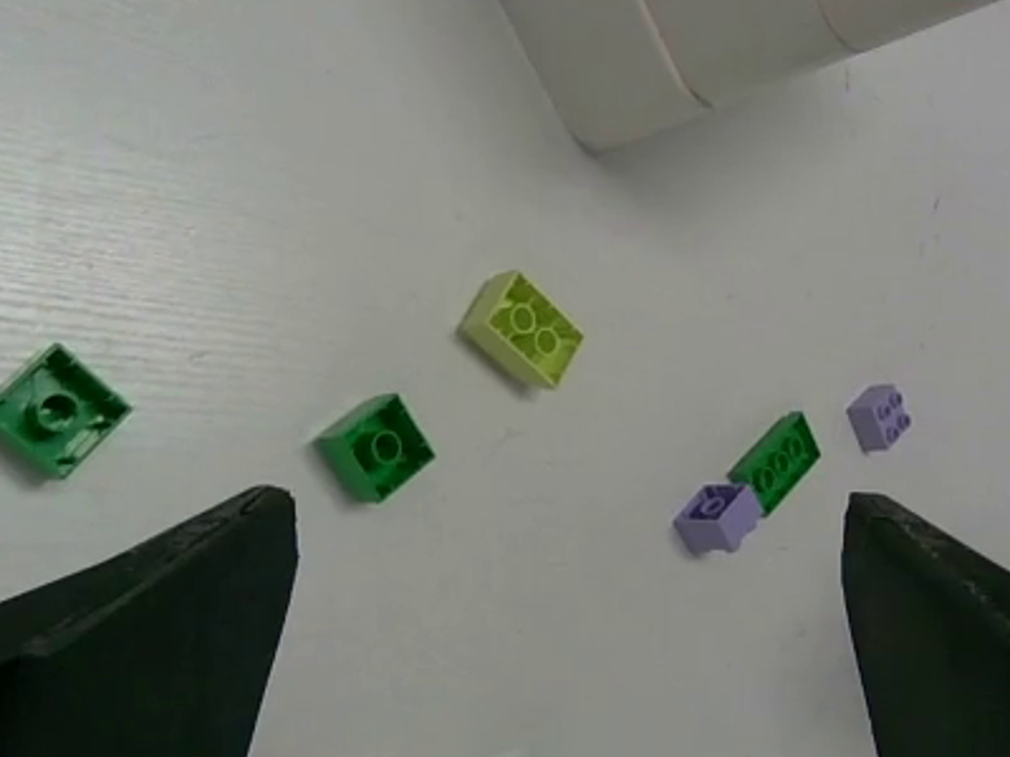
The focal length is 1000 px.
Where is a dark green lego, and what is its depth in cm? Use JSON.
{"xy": [54, 410], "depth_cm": 32.2}
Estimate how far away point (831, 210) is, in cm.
63.6
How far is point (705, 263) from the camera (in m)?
0.553
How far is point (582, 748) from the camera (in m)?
0.471
